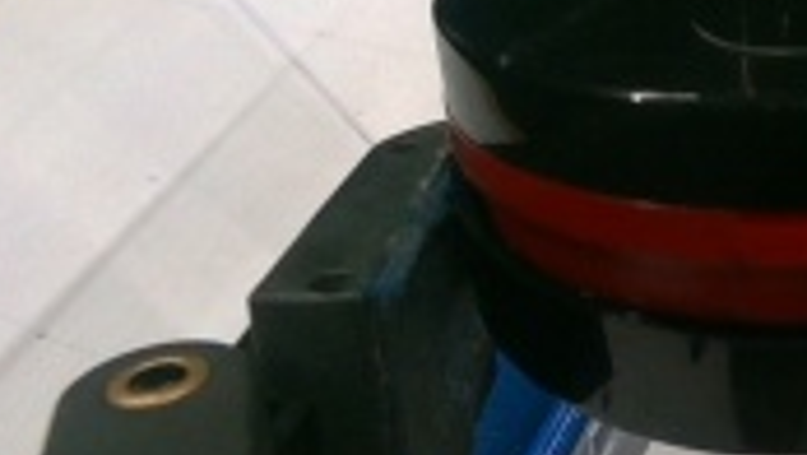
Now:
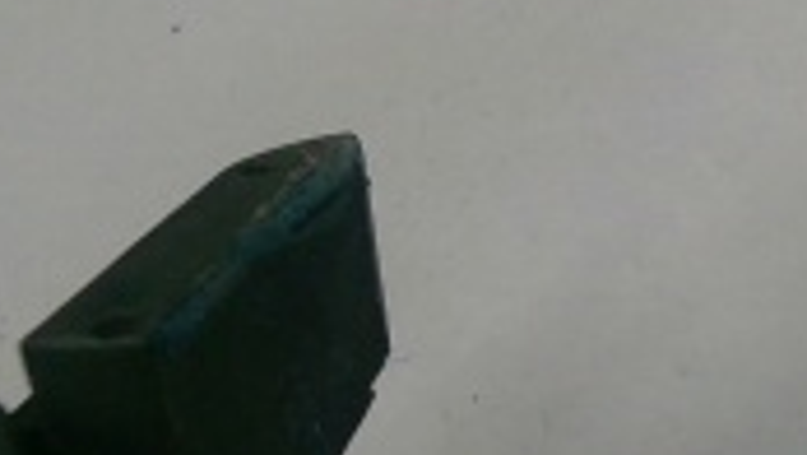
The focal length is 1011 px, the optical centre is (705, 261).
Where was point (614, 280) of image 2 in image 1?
out of view
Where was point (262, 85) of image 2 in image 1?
out of view
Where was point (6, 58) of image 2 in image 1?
out of view
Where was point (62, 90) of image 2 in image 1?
out of view
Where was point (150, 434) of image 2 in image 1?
on the gripper
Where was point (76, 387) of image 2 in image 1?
on the gripper
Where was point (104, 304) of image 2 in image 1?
on the gripper
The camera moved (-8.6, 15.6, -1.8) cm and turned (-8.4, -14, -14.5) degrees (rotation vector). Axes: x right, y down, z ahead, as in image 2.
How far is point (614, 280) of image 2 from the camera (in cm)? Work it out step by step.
Match in image 1: out of view, so can't triangulate
Depth by eye ≈ 16.7 cm
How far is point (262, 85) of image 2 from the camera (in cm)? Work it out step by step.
Match in image 1: out of view, so can't triangulate
Depth by eye ≈ 21.1 cm
